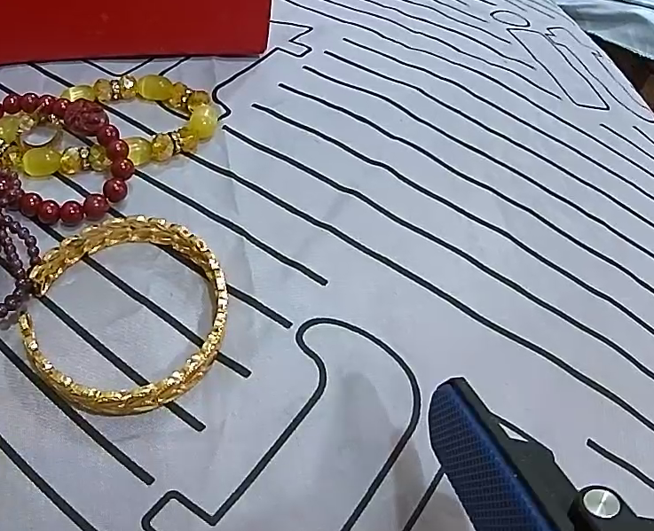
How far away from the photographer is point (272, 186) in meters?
0.180

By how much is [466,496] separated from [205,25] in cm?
19.6

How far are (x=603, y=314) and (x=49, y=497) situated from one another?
172 millimetres

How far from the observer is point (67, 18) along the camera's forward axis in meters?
0.190

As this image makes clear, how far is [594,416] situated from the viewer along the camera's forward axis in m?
0.145

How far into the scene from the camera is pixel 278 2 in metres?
0.269

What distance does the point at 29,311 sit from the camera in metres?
0.136

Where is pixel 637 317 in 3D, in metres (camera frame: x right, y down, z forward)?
(0.111, 0.019, 0.171)

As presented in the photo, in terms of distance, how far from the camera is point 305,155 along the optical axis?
192 mm

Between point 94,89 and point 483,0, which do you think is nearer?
point 94,89

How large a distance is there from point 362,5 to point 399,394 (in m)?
0.224

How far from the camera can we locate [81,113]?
168mm

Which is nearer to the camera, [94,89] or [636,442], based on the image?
[636,442]

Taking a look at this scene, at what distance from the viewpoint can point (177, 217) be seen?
16.6cm

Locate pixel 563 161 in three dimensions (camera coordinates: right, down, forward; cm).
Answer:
(10.3, -4.2, 21.8)

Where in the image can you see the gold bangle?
[128,317]

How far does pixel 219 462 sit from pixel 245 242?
6.8cm

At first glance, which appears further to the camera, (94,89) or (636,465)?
(94,89)
